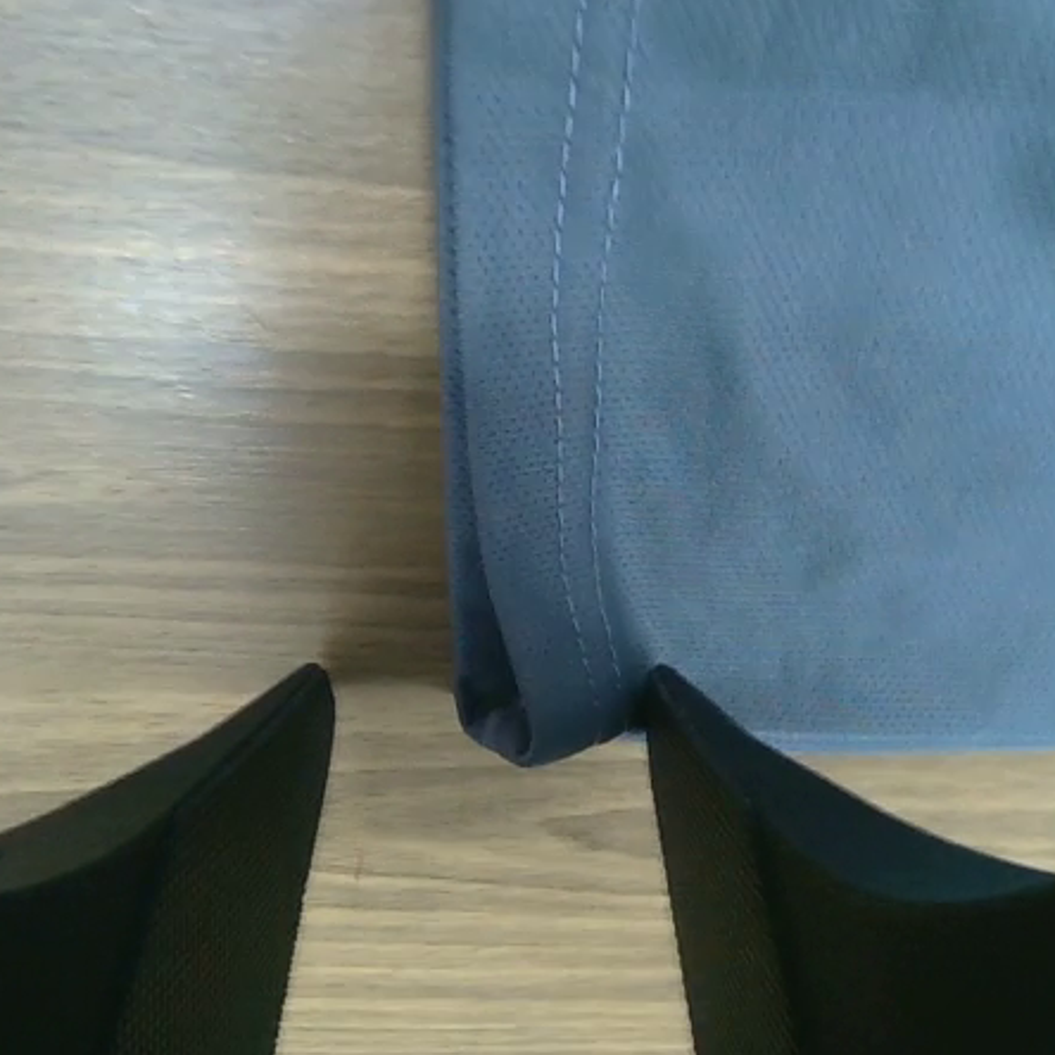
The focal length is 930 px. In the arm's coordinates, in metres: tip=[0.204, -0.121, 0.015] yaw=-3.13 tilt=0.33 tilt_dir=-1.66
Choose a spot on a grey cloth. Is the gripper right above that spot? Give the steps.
Grey cloth: at (861, 300)
Spot straight below the gripper: (482, 684)
Offset right in the picture ≈ 0.051 m
Offset up in the picture ≈ 0.060 m
Picture right, in the arm's axes = (cos(yaw), sin(yaw)) = (cos(-3.13), sin(-3.13)) = (-1.000, -0.012)
Picture up, in the arm's axes = (-sin(yaw), cos(yaw)) = (0.012, -1.000)
Move = offset right · picture right + offset up · picture up = 0.051 · (-1.000, -0.012) + 0.060 · (0.012, -1.000) = (-0.050, -0.061) m
Goal = tip + move = (0.204, -0.121) + (-0.050, -0.061) = (0.154, -0.182) m
Length of the move = √((-0.050)² + (-0.061)²) = 0.079 m
Lined up (within 0.02 m)? 0.079 ≥ 0.02, so no
